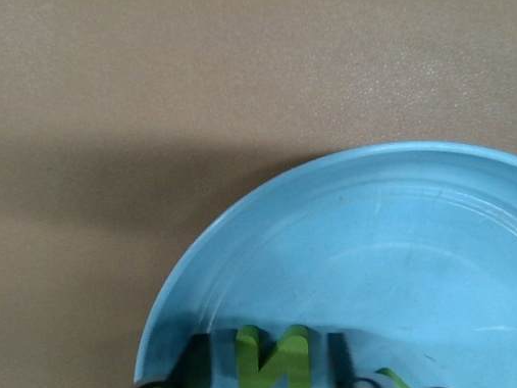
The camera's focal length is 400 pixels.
Estimate how far the blue plate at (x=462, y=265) sits to the left or right of the gripper tips. 7.6 cm right.
In the camera on the hand, the blue plate is how much up or down from the gripper center line? 4.0 cm up.
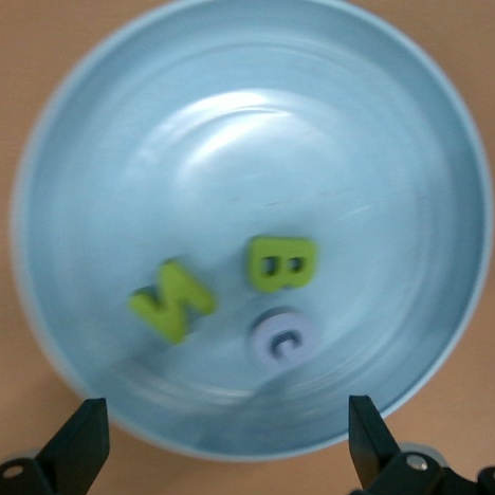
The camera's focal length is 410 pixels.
In the camera on the hand, the blue plate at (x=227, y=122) is how much up or down from the gripper center line? 11.5 cm up.
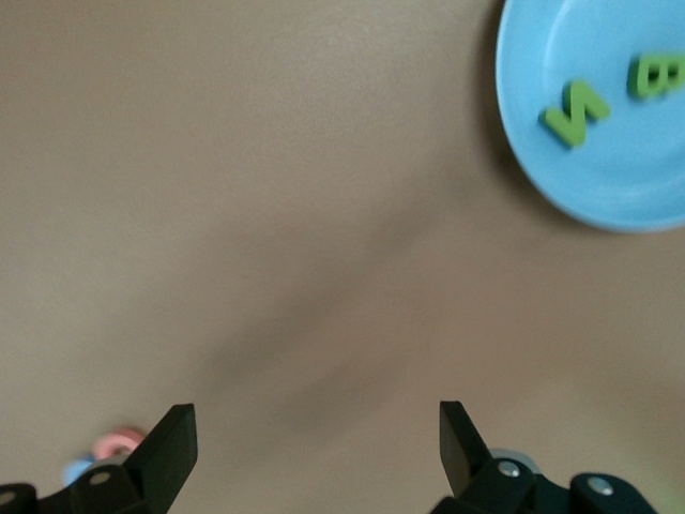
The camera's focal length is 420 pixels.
In the camera on the hand, the small green letter at (x=581, y=101) is how much up or down from the gripper center line? 14.4 cm up.
